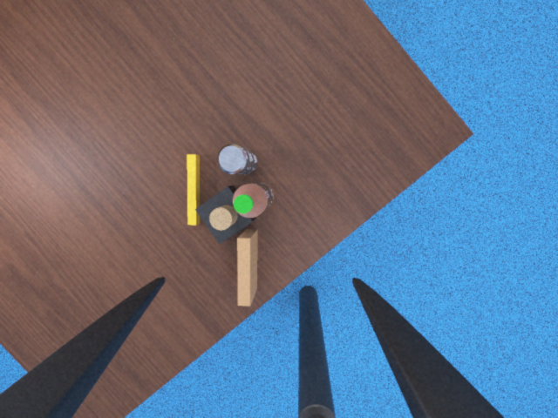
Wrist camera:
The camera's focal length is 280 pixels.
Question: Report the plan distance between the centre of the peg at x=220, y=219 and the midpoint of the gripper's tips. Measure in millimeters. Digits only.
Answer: 133

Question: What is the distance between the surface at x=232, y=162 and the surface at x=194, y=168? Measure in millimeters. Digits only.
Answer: 156

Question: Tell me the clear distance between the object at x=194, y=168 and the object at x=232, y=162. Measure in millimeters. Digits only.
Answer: 79

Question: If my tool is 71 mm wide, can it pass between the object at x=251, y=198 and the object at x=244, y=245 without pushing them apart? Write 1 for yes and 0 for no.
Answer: 0

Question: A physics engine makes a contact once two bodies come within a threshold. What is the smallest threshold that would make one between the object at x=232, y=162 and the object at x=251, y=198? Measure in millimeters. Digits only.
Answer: 24

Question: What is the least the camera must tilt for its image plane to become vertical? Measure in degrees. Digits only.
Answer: 82

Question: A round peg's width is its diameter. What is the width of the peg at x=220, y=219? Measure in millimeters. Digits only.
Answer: 44

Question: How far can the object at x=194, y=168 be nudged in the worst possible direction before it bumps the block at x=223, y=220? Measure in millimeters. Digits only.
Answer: 7

